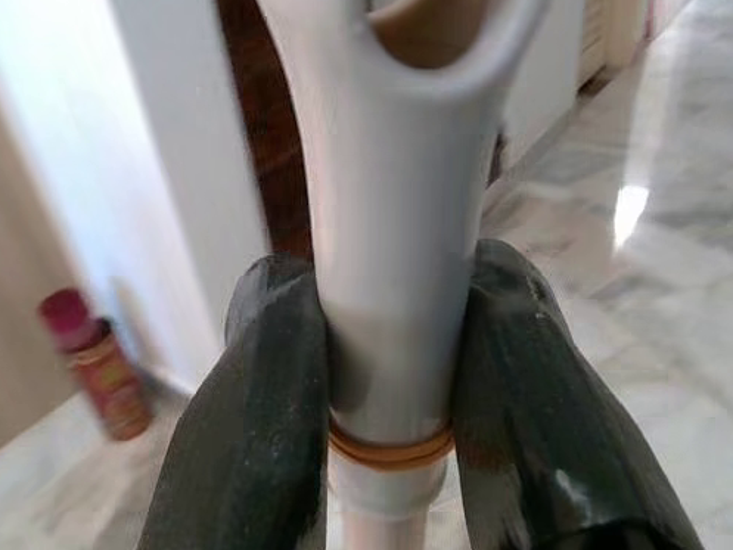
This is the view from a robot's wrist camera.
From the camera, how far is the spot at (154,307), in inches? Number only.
39.4
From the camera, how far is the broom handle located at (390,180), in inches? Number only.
2.5
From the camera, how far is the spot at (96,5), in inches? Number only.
26.9
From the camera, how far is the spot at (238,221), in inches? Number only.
35.1
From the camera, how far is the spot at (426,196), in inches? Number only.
2.6
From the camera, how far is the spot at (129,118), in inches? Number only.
30.1
